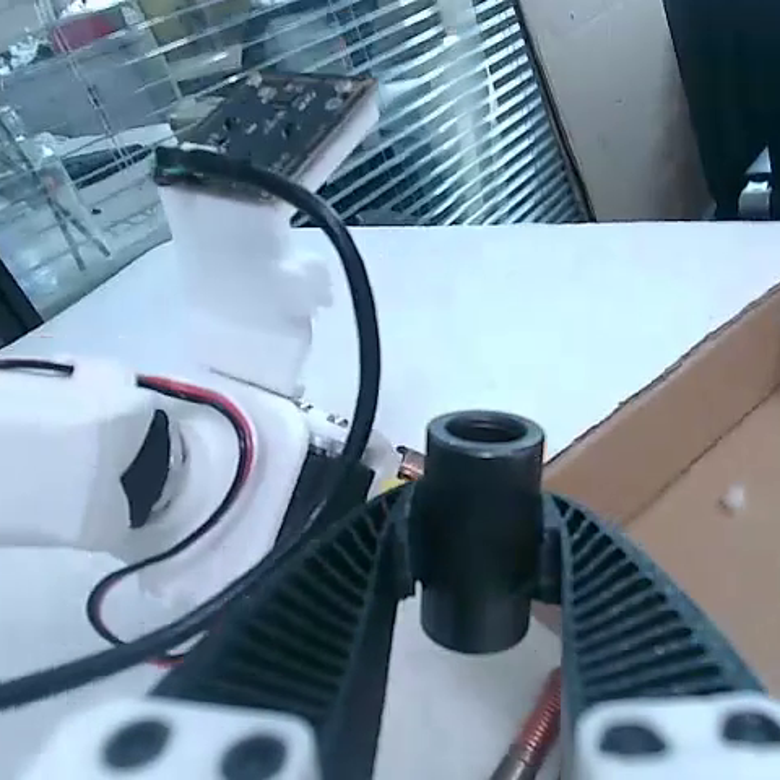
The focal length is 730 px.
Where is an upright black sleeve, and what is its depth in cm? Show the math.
Pixel: (483, 472)
Edges: (483, 410), (483, 654)
Span in the image = 654 - 410 = 244 px
Physical span ≈ 3.9 cm
Depth = focal length × physical span / span in the image = 730 × 3.9 / 244 = 11.7 cm
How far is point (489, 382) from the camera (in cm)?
33.7
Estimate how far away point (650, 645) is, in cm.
8.7
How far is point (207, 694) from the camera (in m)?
0.08
